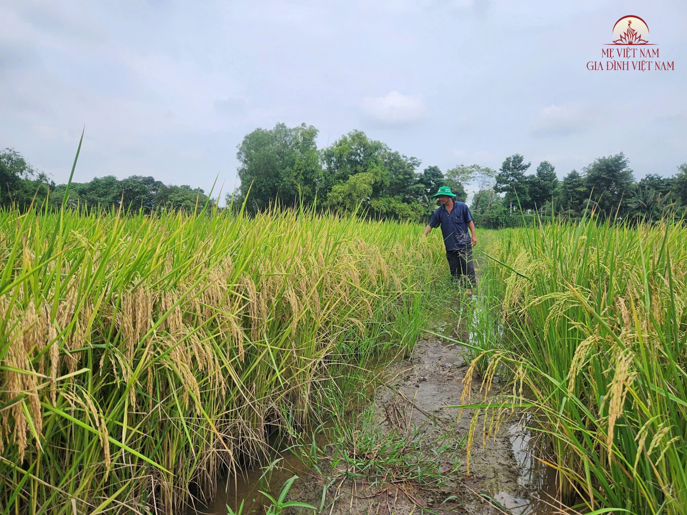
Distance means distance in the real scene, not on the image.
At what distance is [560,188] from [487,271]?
44.2 meters

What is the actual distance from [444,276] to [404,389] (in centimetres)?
405

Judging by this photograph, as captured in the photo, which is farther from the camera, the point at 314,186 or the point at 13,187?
the point at 314,186

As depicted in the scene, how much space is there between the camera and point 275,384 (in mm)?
2213

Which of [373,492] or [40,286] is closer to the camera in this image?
[40,286]

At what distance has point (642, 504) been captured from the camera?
1209mm

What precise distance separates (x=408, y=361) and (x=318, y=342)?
51.6 inches

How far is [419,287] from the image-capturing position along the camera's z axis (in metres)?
4.62

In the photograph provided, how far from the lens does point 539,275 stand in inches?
86.0

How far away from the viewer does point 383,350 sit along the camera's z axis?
11.0ft

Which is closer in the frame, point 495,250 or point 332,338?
point 332,338

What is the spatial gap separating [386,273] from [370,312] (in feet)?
1.90

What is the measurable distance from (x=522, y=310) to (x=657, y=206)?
1.25 metres

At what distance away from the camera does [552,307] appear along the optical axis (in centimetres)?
130

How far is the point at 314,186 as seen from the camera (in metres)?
38.3

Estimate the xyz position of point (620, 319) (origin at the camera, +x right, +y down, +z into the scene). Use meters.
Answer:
(1.12, 0.25, 1.39)

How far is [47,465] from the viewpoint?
1177 millimetres

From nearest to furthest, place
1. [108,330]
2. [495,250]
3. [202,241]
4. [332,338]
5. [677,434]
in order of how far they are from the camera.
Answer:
[677,434], [108,330], [202,241], [332,338], [495,250]

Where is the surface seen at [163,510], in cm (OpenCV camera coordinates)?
(-80, 113, 154)

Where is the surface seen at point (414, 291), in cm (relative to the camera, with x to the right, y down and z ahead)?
(67, 33, 329)

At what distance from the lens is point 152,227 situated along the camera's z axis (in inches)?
90.4

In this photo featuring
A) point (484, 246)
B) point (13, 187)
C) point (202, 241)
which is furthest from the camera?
point (13, 187)

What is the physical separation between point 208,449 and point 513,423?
198cm
